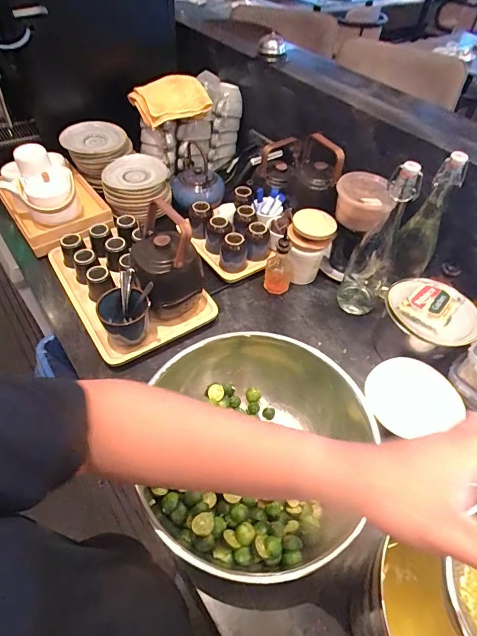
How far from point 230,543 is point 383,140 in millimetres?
747

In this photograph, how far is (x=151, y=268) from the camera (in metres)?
0.640

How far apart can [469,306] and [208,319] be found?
47.0 cm

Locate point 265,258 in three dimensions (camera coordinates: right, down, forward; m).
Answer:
(0.061, -0.134, 0.856)

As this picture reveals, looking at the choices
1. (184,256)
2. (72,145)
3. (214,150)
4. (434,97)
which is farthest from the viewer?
(434,97)

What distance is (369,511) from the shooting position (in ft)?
0.824

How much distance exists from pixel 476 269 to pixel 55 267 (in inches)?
32.86

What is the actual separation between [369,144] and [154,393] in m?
0.678

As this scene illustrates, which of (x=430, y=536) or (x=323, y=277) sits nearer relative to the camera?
(x=430, y=536)

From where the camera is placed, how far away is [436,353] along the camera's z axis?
25.58 inches

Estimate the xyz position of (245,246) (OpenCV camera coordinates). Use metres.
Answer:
(0.015, -0.154, 0.810)

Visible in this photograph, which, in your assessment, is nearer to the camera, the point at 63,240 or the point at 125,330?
the point at 125,330

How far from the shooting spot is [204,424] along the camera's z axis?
0.323 m

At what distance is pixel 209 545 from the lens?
0.449 m

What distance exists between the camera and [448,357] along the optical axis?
67.1cm

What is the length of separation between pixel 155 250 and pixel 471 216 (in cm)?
55.4

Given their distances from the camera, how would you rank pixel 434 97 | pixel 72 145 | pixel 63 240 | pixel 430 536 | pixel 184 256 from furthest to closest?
pixel 434 97, pixel 72 145, pixel 63 240, pixel 184 256, pixel 430 536

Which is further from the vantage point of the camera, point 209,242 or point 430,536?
point 209,242

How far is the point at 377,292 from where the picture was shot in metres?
0.765

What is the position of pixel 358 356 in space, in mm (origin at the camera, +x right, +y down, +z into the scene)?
(234, 75, 735)

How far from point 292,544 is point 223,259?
1.822 ft

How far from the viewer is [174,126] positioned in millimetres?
904

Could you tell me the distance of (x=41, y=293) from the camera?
0.806m
